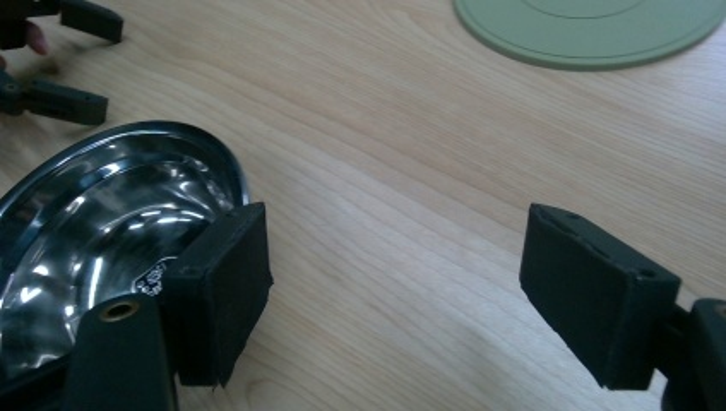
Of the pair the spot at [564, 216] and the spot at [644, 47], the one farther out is the spot at [644, 47].
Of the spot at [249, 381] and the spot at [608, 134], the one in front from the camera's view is the spot at [249, 381].
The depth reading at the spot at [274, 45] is 11 in.
